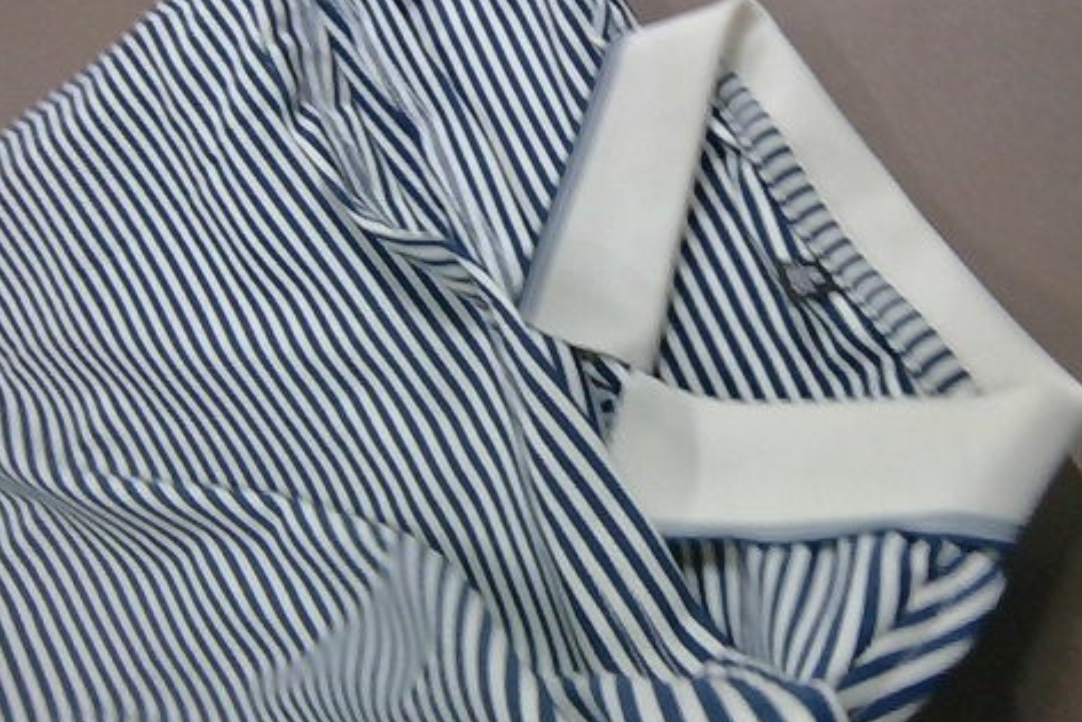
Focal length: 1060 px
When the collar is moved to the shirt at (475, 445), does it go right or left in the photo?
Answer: left
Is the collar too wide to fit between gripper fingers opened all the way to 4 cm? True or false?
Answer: true
